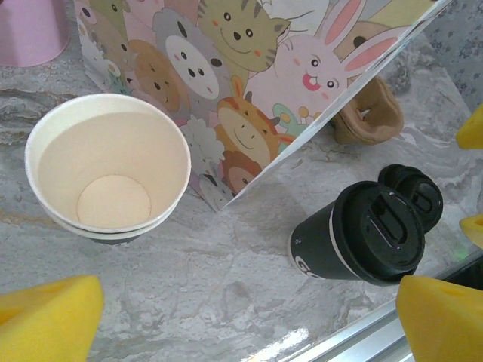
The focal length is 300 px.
A point one quarter of the way from the open paper cup toward the loose black lid lies on which side of the open paper cup, left or right? Format: JSON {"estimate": "right"}
If a torch held at the camera lights two identical objects, which ends up lit more weakly, the loose black lid or the open paper cup? Format: JSON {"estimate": "the loose black lid"}
One statement says the open paper cup is right of the image centre; another says it is left. Which should be rejected, the second or the first? Format: JSON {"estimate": "the first"}
With 12 o'clock as straight ahead, which is closer to the direction of the loose black lid for a viewer in front of the camera looking back at it: 3 o'clock or 9 o'clock? Format: JSON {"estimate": "9 o'clock"}
If they were matching objects, which would take up fewer pixels in this wrist-camera shot, the open paper cup or the loose black lid? Format: JSON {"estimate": "the loose black lid"}
